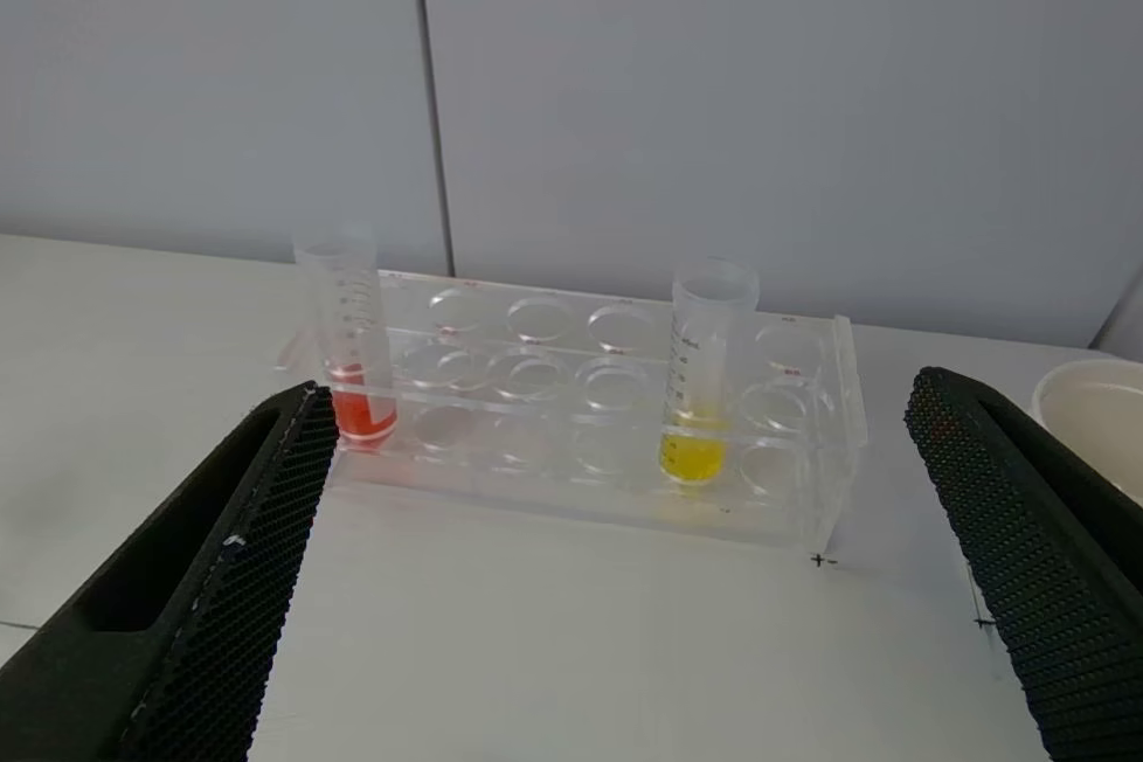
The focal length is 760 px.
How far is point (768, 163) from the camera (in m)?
0.411
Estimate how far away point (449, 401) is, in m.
0.336
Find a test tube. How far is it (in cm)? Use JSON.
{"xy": [715, 288], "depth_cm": 28.3}
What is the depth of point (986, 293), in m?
0.448
